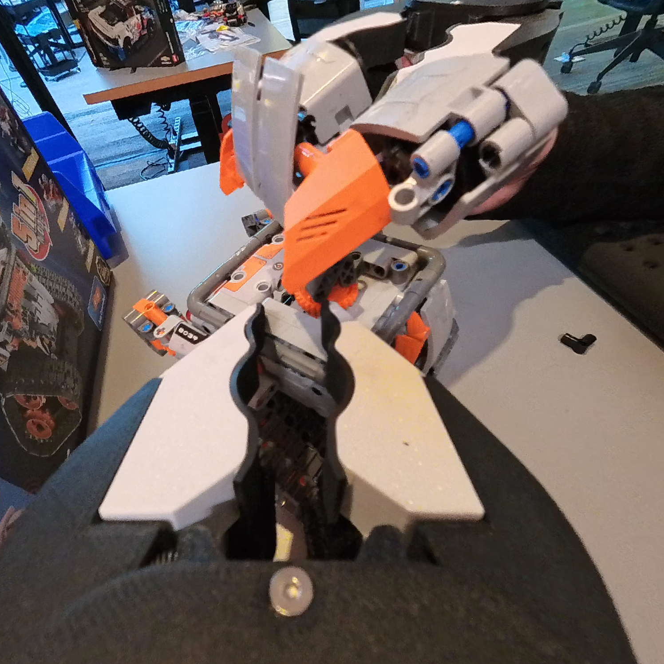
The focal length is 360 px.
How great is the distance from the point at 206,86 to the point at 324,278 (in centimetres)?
154.5

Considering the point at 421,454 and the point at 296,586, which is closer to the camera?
the point at 296,586

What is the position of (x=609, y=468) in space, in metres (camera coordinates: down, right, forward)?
(0.079, 0.154, 0.217)

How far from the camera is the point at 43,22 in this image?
3.780 metres

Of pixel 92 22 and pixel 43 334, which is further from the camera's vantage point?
pixel 92 22

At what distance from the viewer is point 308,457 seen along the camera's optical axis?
175mm

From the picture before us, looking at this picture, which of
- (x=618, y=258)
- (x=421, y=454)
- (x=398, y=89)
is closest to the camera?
(x=421, y=454)

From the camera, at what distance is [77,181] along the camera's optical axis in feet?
1.527

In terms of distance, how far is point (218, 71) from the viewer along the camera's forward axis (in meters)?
1.250

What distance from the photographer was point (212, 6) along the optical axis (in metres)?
1.890

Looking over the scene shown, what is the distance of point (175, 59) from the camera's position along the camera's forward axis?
127.7 centimetres

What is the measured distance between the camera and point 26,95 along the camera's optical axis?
9.933 feet

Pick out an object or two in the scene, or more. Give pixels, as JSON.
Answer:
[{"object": "white table", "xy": [560, 493]}]

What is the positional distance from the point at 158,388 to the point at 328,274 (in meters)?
0.082

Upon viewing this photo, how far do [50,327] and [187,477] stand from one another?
234mm

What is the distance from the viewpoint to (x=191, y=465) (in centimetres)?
6.7

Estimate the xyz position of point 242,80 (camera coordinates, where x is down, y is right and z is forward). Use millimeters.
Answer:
(-76, -28, 109)

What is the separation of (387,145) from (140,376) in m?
0.263
